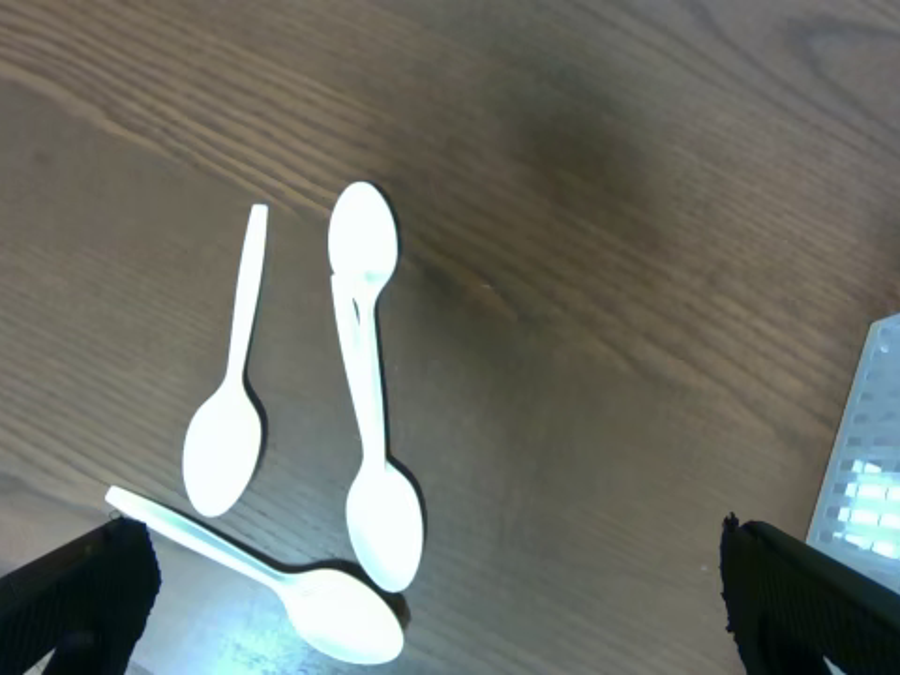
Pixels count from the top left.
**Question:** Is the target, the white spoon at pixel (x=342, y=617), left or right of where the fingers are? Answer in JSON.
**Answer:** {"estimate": "left"}

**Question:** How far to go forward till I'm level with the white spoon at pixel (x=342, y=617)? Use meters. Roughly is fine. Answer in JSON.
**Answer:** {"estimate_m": 0.14}

